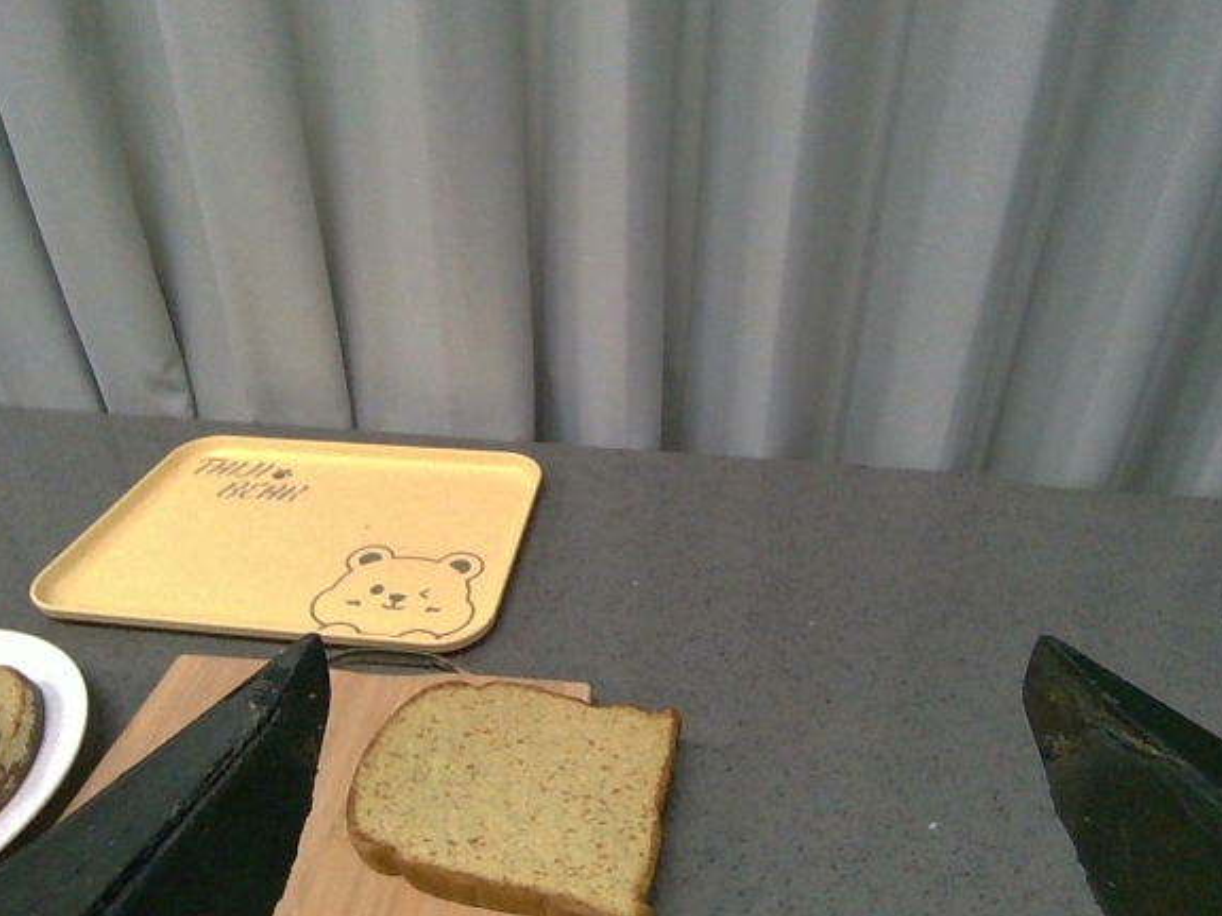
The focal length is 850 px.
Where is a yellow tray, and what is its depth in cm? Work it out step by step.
Position in the image: (383, 547)
Endpoints: (89, 528), (515, 553)
Apparent size = sqrt((515 - 89)^2 + (553 - 528)^2) = 427 px
Real size: about 30.8 cm
Depth = focal length * real size / apparent size = 850 * 30.8 / 427 = 61.3 cm
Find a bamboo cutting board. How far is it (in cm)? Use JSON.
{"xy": [355, 914], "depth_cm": 35.3}
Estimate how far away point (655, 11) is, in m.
0.564
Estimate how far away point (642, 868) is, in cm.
35.2
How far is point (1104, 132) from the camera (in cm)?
59.0
